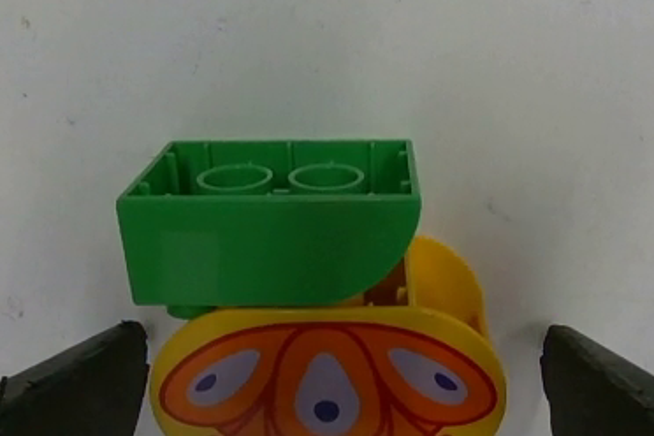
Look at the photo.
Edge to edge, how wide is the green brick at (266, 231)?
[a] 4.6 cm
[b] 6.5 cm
[a] 4.6 cm
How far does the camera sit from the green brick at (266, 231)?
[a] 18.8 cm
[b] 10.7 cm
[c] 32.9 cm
[b] 10.7 cm
